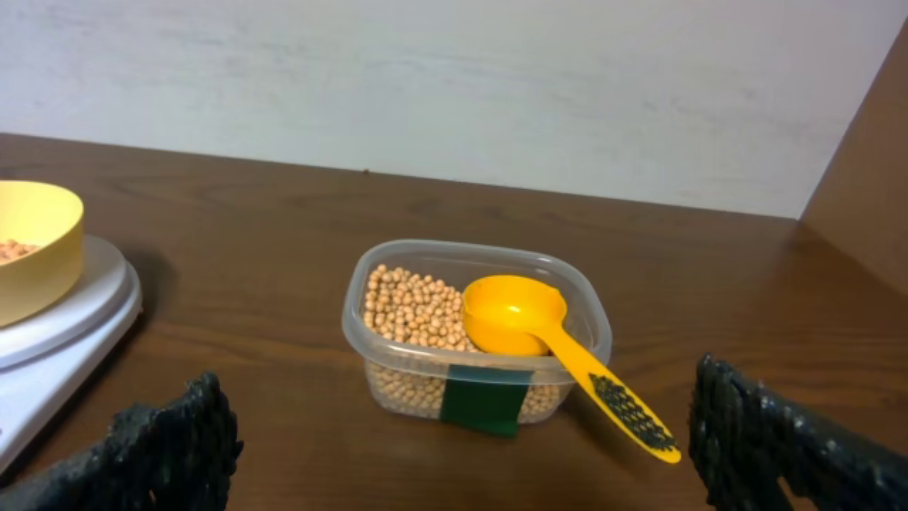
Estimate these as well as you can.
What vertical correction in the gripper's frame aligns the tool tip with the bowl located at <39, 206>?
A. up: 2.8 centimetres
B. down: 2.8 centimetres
B.
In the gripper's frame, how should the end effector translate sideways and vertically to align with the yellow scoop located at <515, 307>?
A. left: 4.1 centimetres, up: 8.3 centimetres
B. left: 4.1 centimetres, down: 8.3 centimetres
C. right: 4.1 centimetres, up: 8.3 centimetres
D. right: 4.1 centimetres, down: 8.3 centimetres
D.
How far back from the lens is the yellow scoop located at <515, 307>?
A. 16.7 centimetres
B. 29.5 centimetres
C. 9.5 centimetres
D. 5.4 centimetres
B.
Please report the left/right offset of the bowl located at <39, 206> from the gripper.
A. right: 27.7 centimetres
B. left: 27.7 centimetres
B.
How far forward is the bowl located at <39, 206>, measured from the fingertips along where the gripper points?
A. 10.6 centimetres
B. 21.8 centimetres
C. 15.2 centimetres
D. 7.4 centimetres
B.
